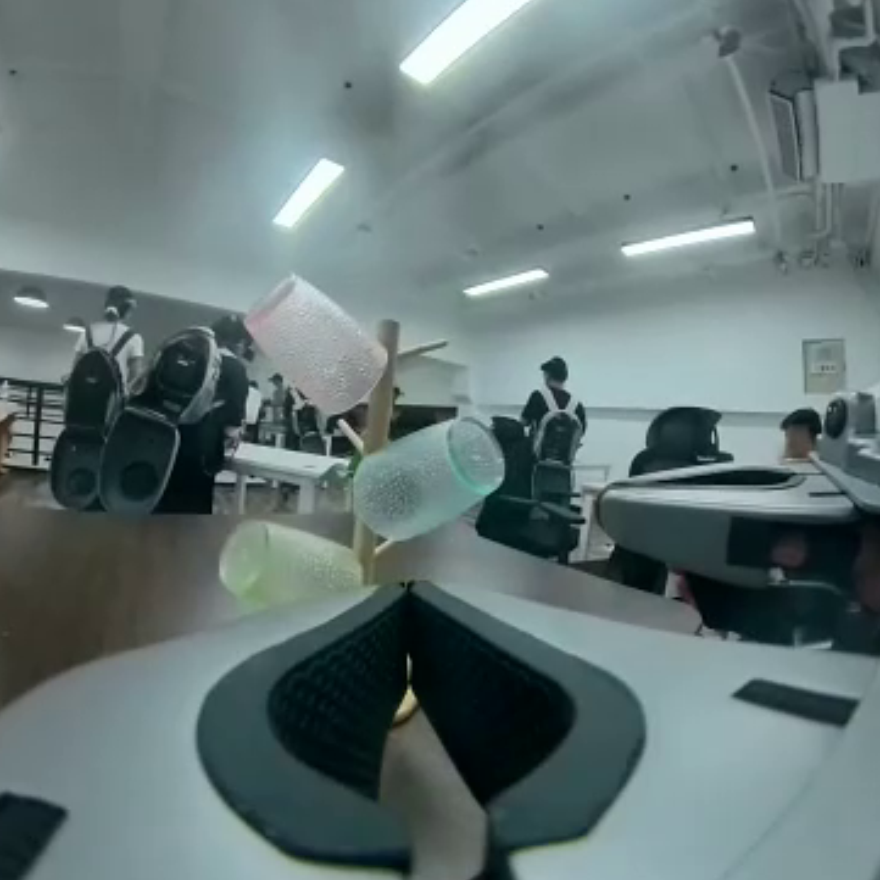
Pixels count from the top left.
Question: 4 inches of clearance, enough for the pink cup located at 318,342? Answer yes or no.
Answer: yes

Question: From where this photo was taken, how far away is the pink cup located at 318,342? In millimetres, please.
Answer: 261 millimetres

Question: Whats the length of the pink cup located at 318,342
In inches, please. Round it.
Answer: 4 inches

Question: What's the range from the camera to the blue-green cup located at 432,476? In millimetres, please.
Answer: 249 millimetres

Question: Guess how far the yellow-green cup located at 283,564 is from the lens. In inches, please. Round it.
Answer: 10 inches

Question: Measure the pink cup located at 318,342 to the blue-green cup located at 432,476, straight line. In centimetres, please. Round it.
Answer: 13 centimetres

